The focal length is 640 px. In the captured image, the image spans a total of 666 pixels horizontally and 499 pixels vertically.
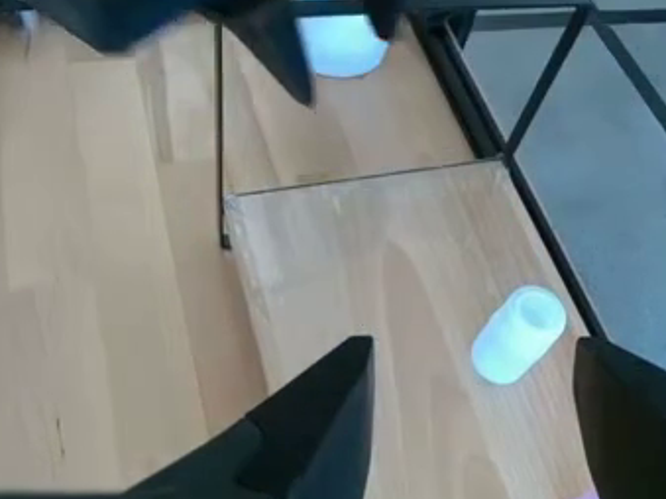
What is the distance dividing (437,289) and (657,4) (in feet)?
8.003

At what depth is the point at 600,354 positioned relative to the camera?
0.091 metres

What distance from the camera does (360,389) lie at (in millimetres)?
90

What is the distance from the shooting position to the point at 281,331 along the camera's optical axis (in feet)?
1.163

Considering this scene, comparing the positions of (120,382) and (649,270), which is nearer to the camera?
(120,382)

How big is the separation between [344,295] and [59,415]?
0.169 metres

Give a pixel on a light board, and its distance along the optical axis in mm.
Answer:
(370, 270), 383 mm

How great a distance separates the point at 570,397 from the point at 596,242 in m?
1.375

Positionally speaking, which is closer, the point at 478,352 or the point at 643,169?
the point at 478,352

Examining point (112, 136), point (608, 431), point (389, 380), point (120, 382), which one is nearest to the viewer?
point (608, 431)

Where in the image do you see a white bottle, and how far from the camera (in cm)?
[519,332], 31.6 cm

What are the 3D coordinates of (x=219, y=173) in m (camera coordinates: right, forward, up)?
(-0.079, 0.464, 0.054)

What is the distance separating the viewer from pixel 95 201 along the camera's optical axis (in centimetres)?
44.1

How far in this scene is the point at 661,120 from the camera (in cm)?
192.1

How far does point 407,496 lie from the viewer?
0.311m

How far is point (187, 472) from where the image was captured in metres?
0.064

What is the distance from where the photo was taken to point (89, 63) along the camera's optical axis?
509 millimetres

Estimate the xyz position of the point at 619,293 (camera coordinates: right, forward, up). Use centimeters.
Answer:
(72.5, 152.1, -11.1)

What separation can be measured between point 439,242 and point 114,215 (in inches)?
8.44
